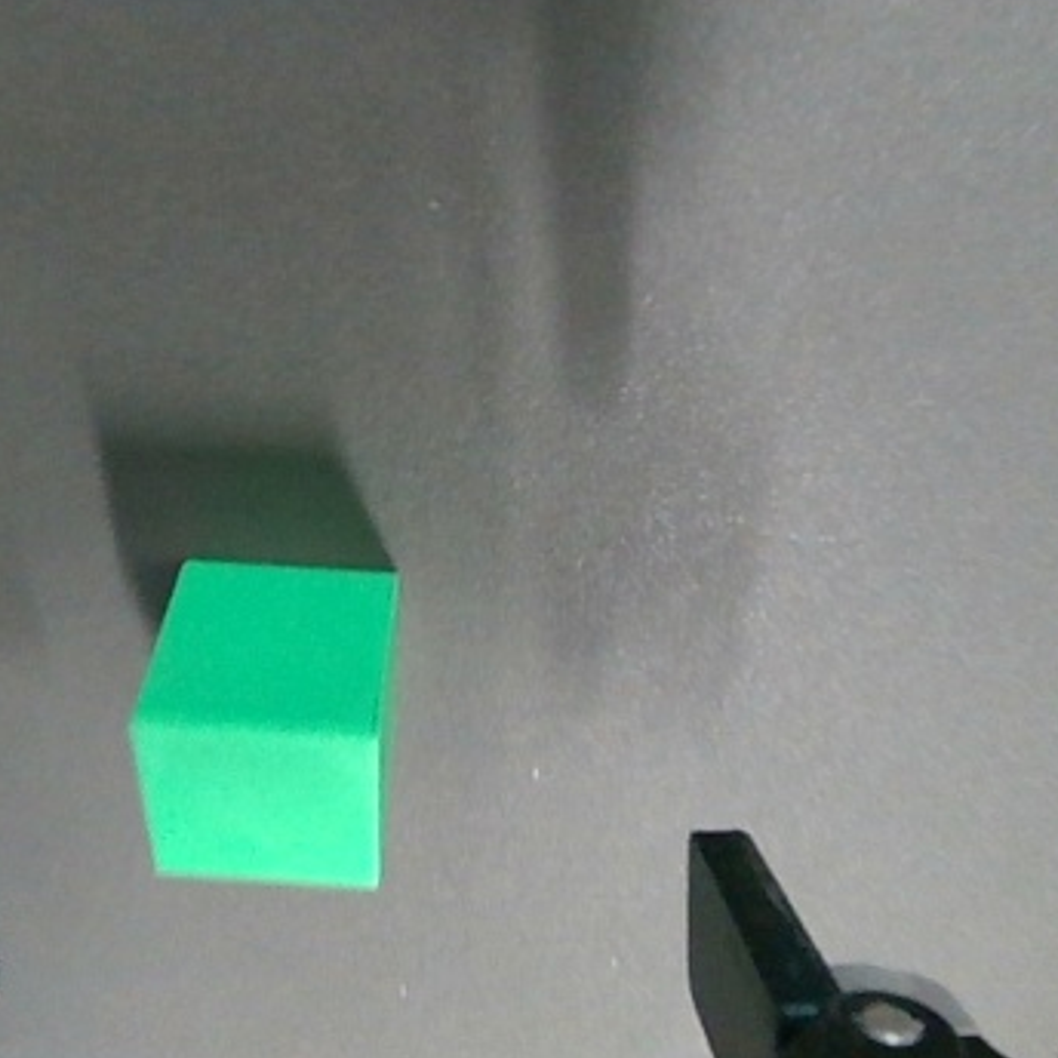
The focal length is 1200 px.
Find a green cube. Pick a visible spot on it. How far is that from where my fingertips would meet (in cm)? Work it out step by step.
Where the fingertips would meet: pixel (343, 913), depth: about 16.4 cm
Green cube: pixel (262, 711), depth: about 16.5 cm
Ahead = object depth - fingertip depth = 16.5 - 16.4 = 0.1 cm
Right of the fingertips: about -1.1 cm
Down from the fingertips: about -2.8 cm
Total distance = sqrt(ahead^2 + right^2 + down^2) = sqrt(0.1^2 + (-1.1)^2 + (-2.8)^2) = 3.0 cm
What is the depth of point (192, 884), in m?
0.240
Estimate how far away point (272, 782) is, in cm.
16.7
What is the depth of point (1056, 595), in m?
0.181
